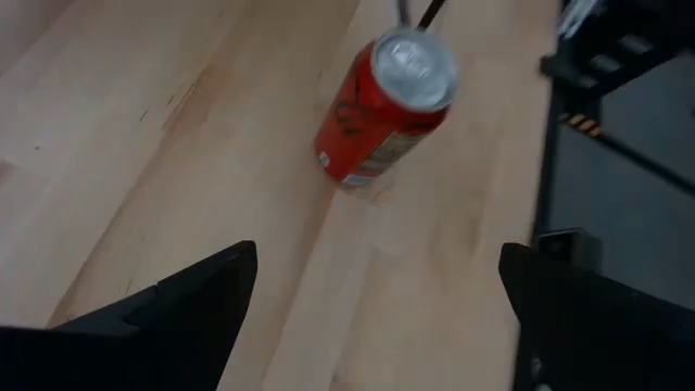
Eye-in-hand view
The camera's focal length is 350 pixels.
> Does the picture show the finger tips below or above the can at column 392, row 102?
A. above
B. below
B.
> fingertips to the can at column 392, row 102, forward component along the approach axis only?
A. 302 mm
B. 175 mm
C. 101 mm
C.
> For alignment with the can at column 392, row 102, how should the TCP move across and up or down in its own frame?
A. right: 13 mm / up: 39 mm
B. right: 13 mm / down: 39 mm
A.
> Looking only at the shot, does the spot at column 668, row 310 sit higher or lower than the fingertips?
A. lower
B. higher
A.
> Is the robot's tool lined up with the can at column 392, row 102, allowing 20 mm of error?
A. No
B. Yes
A.
